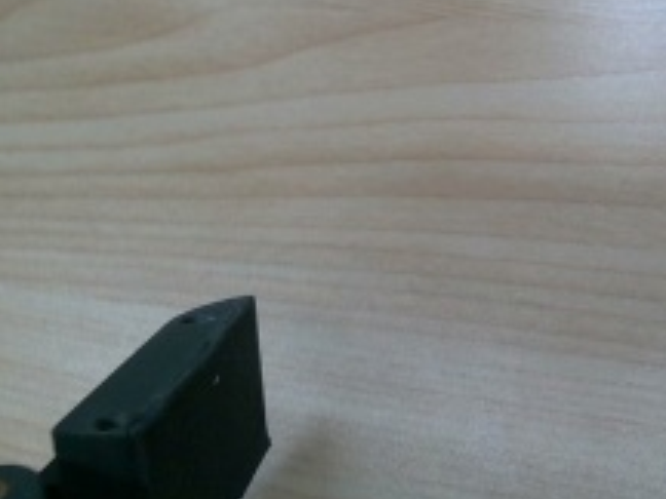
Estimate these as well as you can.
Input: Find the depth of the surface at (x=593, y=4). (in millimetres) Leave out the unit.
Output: 153
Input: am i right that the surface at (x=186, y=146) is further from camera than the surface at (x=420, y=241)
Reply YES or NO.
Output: YES.
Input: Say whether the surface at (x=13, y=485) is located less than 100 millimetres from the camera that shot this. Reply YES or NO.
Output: YES.
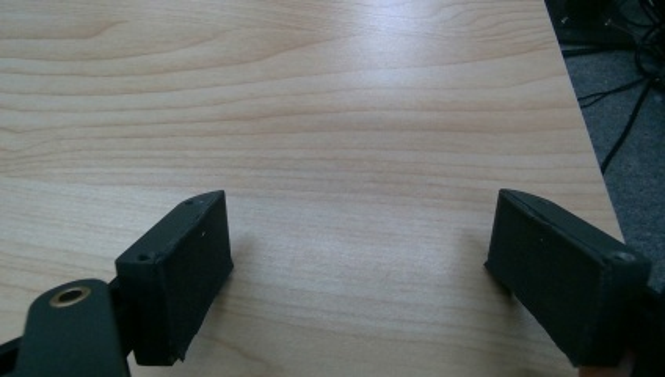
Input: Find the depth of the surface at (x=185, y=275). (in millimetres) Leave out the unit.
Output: 67
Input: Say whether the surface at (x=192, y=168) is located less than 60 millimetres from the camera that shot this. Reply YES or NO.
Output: NO.
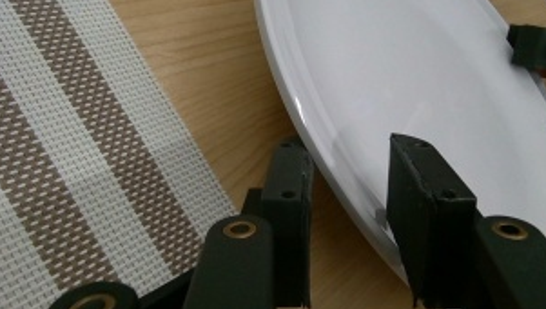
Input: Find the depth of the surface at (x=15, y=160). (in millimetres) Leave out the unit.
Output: 101
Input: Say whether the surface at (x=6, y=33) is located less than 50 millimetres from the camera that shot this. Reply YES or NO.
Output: NO.
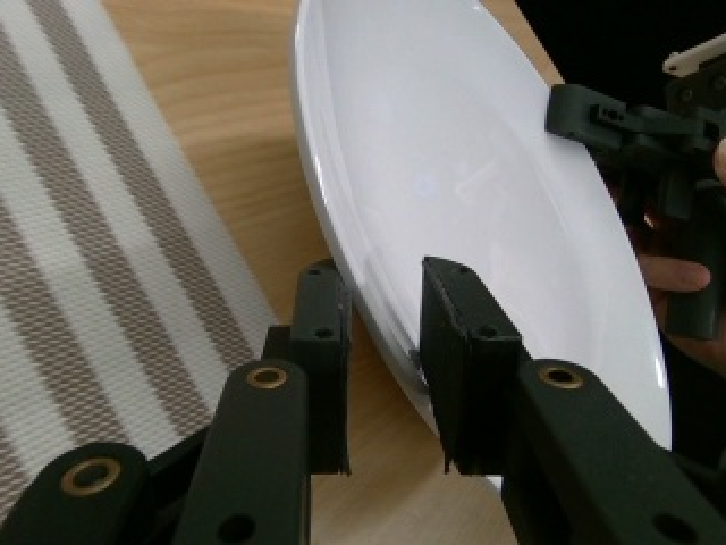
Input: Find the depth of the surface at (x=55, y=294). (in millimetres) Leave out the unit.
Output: 126
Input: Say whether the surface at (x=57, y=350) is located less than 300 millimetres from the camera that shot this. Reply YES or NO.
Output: YES.
